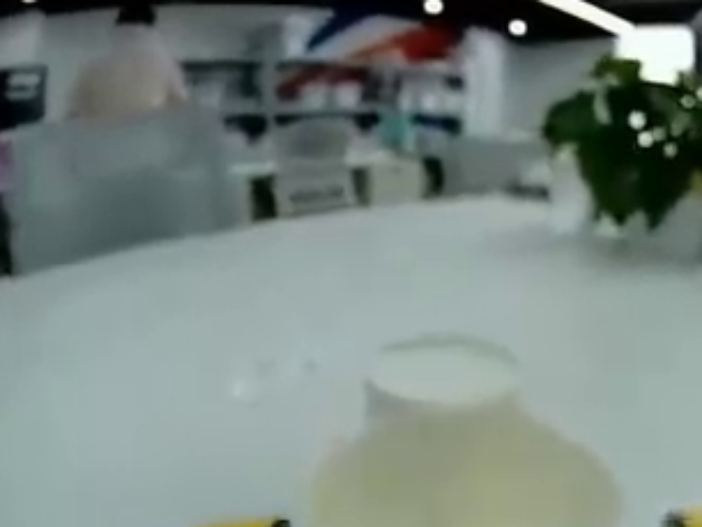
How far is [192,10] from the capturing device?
172.06 inches

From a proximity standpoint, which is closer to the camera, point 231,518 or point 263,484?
point 231,518

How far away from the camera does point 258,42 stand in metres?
4.762

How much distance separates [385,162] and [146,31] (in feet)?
5.274

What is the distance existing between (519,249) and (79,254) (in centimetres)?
73.2

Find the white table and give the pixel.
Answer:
[24,415]

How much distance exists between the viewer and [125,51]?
1952mm

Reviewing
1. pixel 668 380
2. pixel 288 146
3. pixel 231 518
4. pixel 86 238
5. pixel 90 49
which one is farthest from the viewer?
pixel 90 49

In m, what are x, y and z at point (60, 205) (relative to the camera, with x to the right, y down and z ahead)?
(-0.522, -0.112, 0.757)

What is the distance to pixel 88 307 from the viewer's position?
521mm

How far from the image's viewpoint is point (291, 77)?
4929 millimetres

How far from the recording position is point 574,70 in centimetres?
528.1

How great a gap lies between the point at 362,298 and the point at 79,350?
0.945ft

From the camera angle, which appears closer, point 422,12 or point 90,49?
point 90,49

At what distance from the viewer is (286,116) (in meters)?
4.964

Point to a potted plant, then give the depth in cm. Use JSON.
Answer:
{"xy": [675, 153], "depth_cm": 52.2}

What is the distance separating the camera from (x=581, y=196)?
77.5 centimetres

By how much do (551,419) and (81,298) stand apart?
559mm

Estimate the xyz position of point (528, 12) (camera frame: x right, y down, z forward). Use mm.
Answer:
(2187, -3476, 5719)
